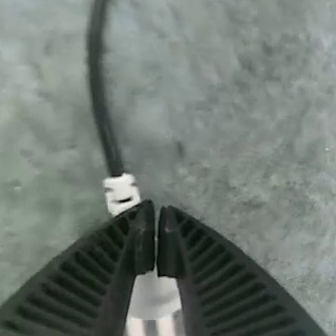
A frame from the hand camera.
**What's the depth to the white two-prong plug near (x=152, y=299)? Tell me briefly.**
13.0 cm or so.

**Give the 3D distance separating the white two-prong plug near (x=152, y=299) and point (x=208, y=171). Answer in a sentence.**
The distance is about 4.2 cm.

**Point (x=263, y=308) and point (x=186, y=126): which is further from the camera? Answer in a sentence.**
Point (x=186, y=126), it's more distant.

**Of point (x=73, y=269) and point (x=35, y=248), which lies nearer to the camera? Answer in a sentence.**
Pretty sure it's point (x=73, y=269).

**From this vantage point, how far off is point (x=11, y=76)? Tell me briefly.**
Estimated at 12.2 cm.

**How far off is point (x=313, y=75) from whoever took this picture? Tell me briefly.**
Looks like 14.9 cm.

